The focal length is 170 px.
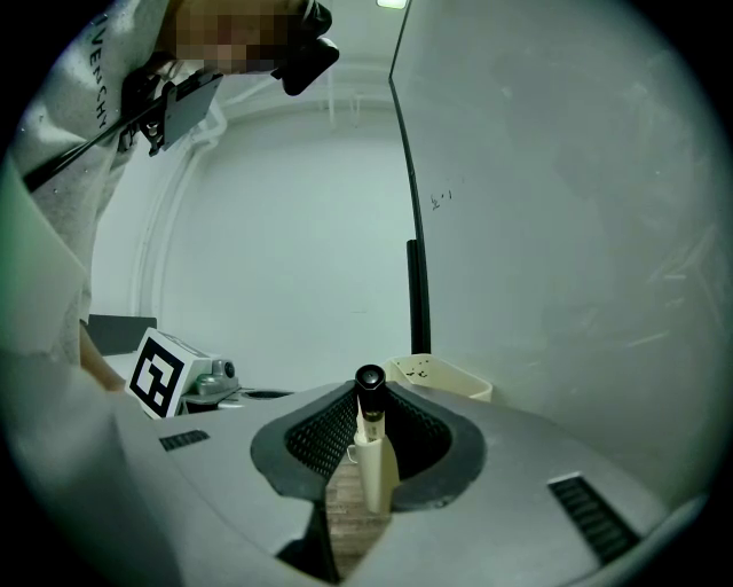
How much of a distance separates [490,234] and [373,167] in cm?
188.9

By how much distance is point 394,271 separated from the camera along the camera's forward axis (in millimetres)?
1438

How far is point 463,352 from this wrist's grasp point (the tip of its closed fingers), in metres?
0.11

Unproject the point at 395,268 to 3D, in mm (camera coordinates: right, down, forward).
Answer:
(241, -188, 1442)

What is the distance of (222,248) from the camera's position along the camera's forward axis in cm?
133.1

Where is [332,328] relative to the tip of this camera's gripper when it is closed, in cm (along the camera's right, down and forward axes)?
(-26.6, 24.4, 123.0)

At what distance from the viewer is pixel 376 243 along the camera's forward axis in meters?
1.46

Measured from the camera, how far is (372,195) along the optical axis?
151.6 centimetres

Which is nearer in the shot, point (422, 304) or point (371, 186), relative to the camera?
point (422, 304)

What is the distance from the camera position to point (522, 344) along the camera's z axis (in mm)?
91

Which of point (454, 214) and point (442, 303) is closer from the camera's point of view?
point (454, 214)

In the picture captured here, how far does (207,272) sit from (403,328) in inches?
73.93

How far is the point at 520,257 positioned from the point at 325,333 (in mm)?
1355

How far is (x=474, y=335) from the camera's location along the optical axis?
139mm

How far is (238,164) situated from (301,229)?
4.252 ft

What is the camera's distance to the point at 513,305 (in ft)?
0.33

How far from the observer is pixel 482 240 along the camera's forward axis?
0.13 m

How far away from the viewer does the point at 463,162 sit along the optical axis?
0.453 feet

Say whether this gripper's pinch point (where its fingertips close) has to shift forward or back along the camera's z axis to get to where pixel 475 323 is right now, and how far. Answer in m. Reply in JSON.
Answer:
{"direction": "forward", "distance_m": 0.033}

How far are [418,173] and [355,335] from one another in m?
1.24

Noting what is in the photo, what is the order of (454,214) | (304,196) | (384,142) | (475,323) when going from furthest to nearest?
(384,142)
(304,196)
(454,214)
(475,323)

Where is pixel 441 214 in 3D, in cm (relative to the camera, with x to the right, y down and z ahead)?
(8.9, -9.1, 18.8)

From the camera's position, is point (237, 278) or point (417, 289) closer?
point (417, 289)

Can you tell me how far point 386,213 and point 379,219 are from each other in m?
0.09

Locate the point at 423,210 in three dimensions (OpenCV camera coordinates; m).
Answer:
(0.082, -0.118, 0.233)

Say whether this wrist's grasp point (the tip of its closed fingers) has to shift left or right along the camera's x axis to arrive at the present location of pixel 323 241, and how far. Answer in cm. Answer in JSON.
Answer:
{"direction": "left", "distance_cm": 36.5}

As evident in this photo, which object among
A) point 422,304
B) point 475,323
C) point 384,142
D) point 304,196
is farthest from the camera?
point 384,142
